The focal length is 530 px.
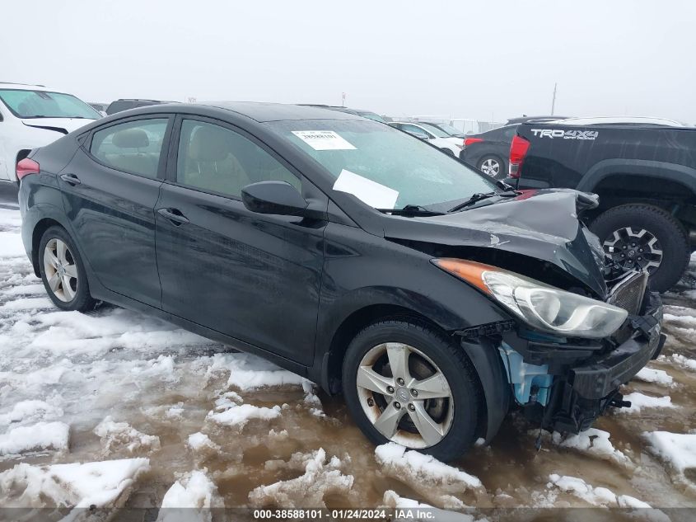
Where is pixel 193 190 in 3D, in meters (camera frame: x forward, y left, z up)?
(3.00, 0.88, 0.40)

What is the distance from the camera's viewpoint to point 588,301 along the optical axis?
7.00 feet

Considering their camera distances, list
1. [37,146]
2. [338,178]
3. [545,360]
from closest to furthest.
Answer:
[545,360], [338,178], [37,146]

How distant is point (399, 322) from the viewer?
7.59ft

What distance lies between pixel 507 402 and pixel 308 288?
1039 millimetres

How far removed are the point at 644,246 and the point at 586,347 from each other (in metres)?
3.04

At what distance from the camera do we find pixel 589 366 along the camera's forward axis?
2.11 meters

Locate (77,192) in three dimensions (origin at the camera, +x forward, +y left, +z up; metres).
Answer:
(3.55, 1.82, 0.46)

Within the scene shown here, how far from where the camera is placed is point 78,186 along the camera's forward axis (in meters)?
3.55

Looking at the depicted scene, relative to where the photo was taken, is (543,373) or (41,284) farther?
(41,284)

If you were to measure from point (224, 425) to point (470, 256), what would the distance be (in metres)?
1.50

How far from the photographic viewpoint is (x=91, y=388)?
2971 millimetres

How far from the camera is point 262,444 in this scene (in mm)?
2543

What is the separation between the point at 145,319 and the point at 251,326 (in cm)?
149

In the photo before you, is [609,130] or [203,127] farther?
[609,130]

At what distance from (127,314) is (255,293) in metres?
1.74

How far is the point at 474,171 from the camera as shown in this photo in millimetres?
3520

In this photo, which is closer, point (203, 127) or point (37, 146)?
point (203, 127)

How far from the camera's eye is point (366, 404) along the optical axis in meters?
2.51

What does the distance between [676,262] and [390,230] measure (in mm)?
3364

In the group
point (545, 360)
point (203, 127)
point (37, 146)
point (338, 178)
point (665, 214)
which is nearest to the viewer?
point (545, 360)

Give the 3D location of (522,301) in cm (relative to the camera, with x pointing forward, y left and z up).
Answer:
(208, -69, -16)

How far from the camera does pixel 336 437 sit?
103 inches
